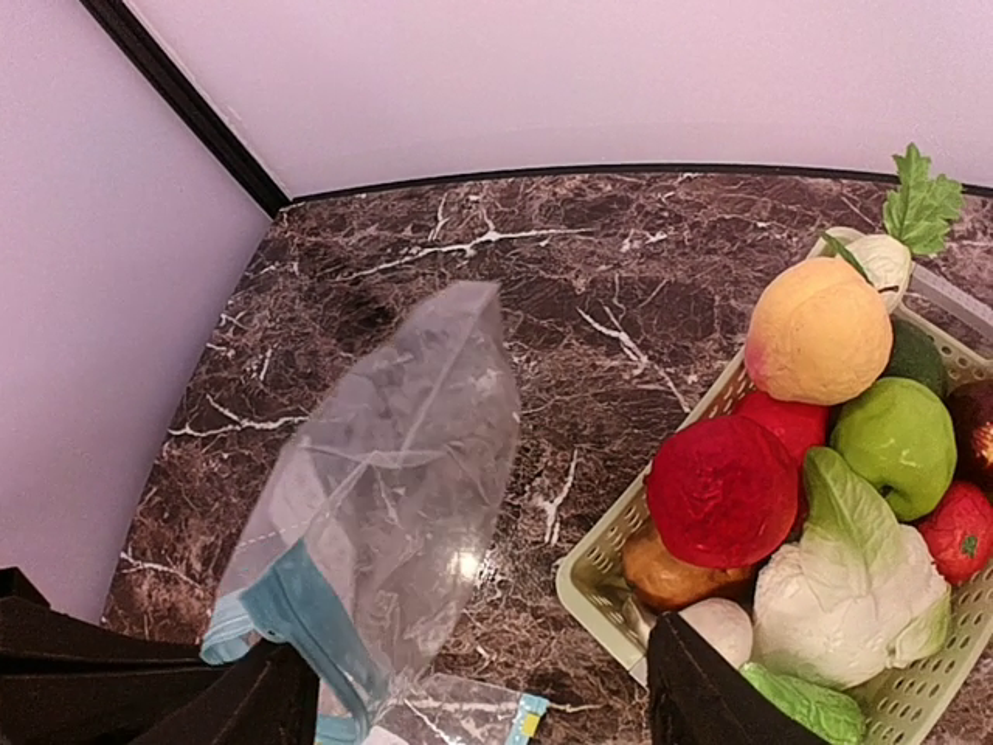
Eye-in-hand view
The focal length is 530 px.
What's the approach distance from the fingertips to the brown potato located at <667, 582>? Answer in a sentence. The brown potato located at <667, 582> lies ahead of the gripper tips, along the gripper axis, by 4.9 inches.
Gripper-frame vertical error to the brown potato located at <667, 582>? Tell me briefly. Move 5.0 inches down.
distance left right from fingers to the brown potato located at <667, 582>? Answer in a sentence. The side offset from the fingertips to the brown potato located at <667, 582> works out to 3.9 inches to the right.
